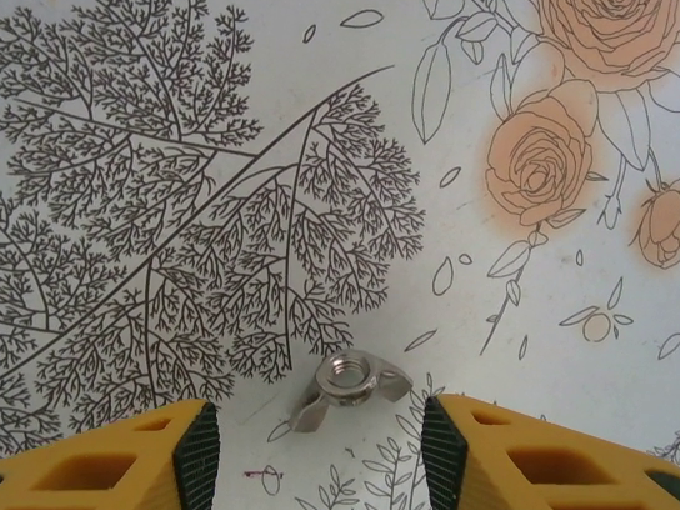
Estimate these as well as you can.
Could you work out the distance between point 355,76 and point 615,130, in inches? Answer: 2.5 in.
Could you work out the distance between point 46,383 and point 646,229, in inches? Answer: 5.5 in.
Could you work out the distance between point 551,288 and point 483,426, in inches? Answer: 2.1 in.
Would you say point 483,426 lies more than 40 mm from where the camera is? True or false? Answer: True.
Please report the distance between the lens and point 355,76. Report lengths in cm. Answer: 9.9 cm.
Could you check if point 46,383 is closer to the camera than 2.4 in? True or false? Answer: False.
